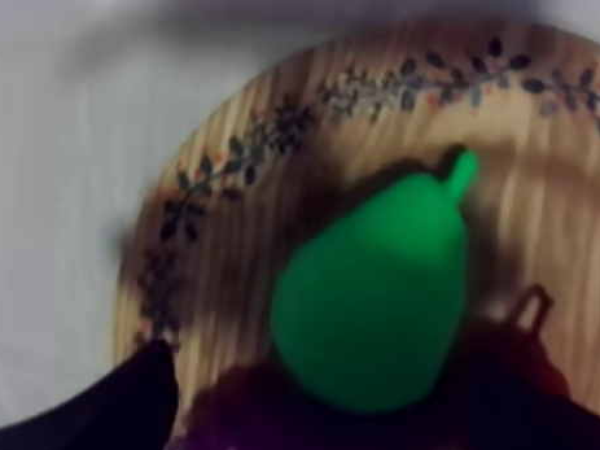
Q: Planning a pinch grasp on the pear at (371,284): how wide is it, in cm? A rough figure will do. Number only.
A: 6
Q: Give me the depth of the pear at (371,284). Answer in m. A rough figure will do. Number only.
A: 0.15
